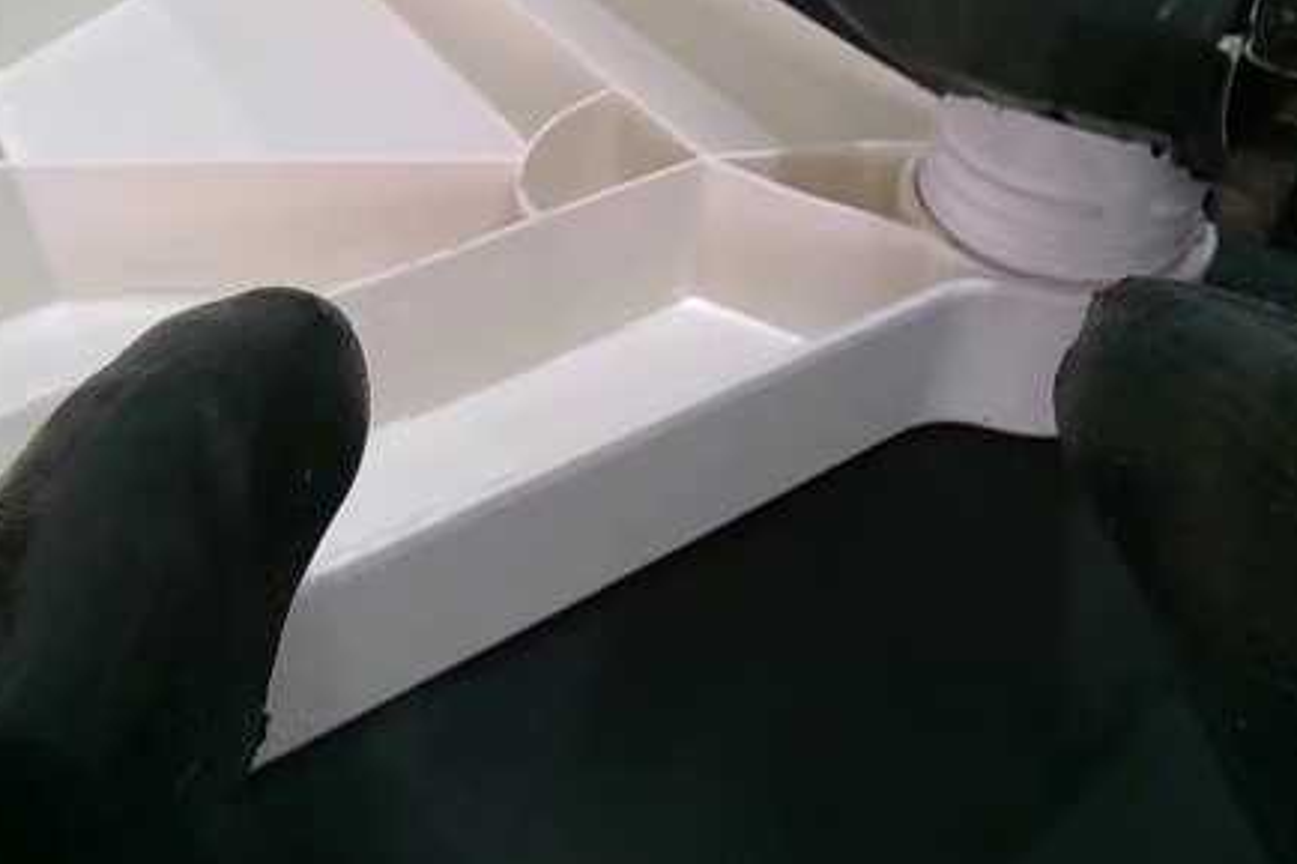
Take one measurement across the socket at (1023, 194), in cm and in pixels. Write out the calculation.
Physical span: about 4.9 cm
Endpoints: (914, 165), (1208, 244)
Span in the image = sqrt((1208 - 914)^2 + (244 - 165)^2) = 304 px
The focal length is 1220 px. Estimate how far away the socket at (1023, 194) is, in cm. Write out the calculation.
Depth = focal length * physical span / span in the image = 1220 * 4.9 / 304 = 19.7 cm
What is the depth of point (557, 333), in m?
0.215
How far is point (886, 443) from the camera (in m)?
0.227
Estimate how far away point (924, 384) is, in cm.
21.3
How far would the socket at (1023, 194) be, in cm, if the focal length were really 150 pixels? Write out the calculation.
Depth = focal length * physical span / span in the image = 150 * 4.9 / 304 = 2.4 cm
